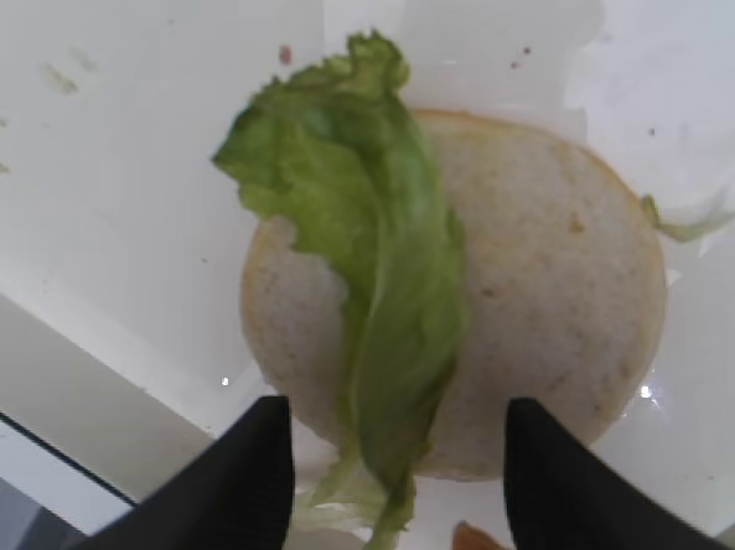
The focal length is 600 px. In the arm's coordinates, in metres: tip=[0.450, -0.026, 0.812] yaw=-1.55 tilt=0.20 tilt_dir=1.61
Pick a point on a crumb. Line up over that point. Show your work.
Crumb: pixel (285, 52)
Going straight down, the gripper lands at: (401, 439)
Offset right in the picture: about -0.032 m
Offset up in the picture: about 0.071 m
Picture right, in the arm's axes = (cos(yaw), sin(yaw)) = (cos(-1.55), sin(-1.55)) = (0.021, -1.000)
Picture up, in the arm's axes = (-sin(yaw), cos(yaw)) = (1.000, 0.021)
Move = offset right * picture right + offset up * picture up = -0.032 * (0.021, -1.000) + 0.071 * (1.000, 0.021) = (0.070, 0.033) m
Goal = tip + move = (0.450, -0.026) + (0.070, 0.033) = (0.520, 0.007) m
Distance to move = sqrt(0.070^2 + 0.033^2) = 0.077 m
Lined up before moving (within 0.02 m)? 0.077 >= 0.02, so no
